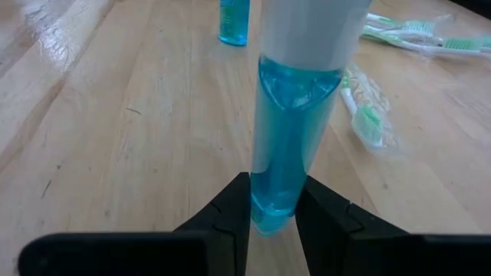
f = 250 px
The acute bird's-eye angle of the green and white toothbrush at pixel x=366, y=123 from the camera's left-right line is 90 deg.
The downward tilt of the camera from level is 46 deg.
